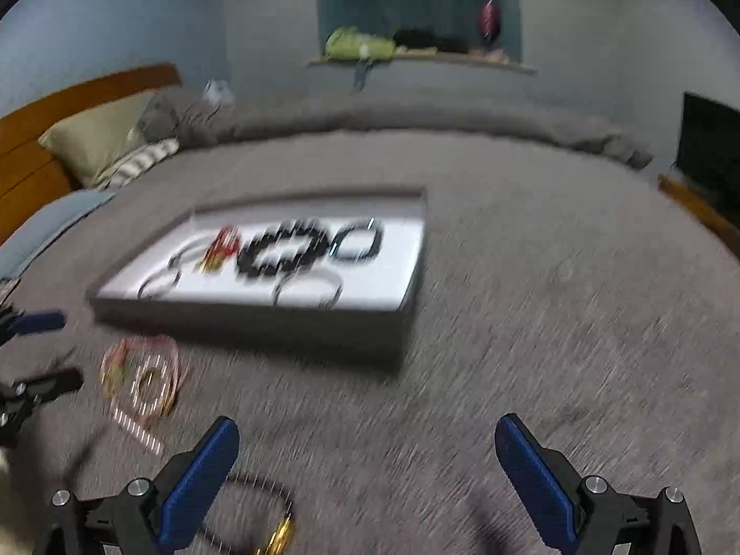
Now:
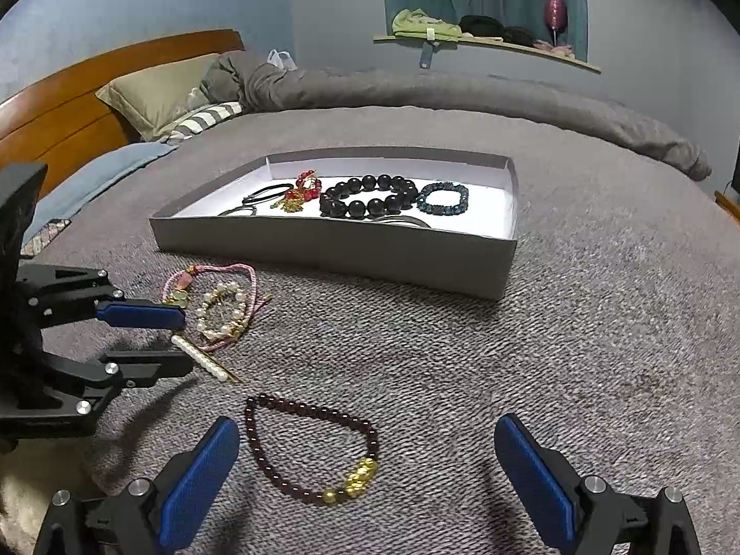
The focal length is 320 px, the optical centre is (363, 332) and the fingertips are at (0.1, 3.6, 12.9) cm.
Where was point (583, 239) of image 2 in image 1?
[503, 265]
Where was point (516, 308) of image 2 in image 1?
[421, 361]
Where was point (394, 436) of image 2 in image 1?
[309, 498]
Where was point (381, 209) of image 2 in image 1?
[292, 266]
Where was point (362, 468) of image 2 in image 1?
[283, 528]
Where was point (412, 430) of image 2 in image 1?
[324, 492]
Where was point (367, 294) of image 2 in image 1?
[276, 361]
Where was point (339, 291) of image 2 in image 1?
[251, 359]
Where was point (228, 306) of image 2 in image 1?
[157, 381]
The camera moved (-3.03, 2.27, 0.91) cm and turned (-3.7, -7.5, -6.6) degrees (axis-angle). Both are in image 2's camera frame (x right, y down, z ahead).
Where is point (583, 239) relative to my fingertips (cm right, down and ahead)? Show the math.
In image 1: (503, 265)
Lens distortion: too large to triangulate
Estimated depth ≈ 20.3 cm
Right of the camera ≈ 17.6 cm
Down from the camera ≈ -7.4 cm
From the fingertips = (right, down, depth) - fingertips = (17.6, -7.4, 20.3) - (0.1, 3.6, 12.9) = (17.5, -11.0, 7.4) cm
Between the fingers? no
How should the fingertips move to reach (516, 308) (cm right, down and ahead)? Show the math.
In image 1: (421, 361)
Lens distortion: too large to triangulate
Estimated depth ≈ 16.1 cm
Right of the camera ≈ 8.4 cm
Down from the camera ≈ -1.3 cm
From the fingertips = (right, down, depth) - fingertips = (8.4, -1.3, 16.1) - (0.1, 3.6, 12.9) = (8.3, -4.9, 3.2) cm
Between the fingers? no
